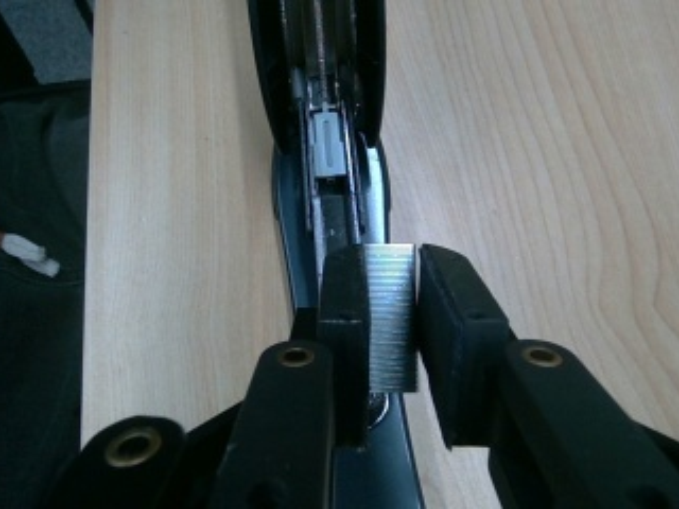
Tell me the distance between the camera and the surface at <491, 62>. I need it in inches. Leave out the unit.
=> 9.6
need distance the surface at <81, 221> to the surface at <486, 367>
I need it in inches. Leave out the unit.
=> 11.8
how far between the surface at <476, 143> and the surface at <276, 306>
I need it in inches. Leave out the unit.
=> 5.0
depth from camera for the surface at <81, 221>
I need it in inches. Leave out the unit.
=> 11.9
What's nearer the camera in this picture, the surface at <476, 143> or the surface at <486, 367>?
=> surface at <486, 367>
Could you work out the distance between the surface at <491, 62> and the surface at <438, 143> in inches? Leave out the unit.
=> 2.3
